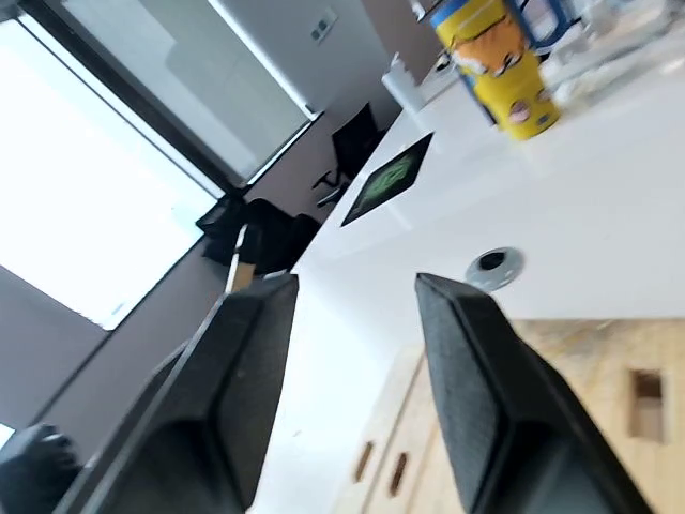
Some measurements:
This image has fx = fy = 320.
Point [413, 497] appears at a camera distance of 19 cm.
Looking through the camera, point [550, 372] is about 6 cm away.
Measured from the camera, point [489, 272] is 32 cm away.
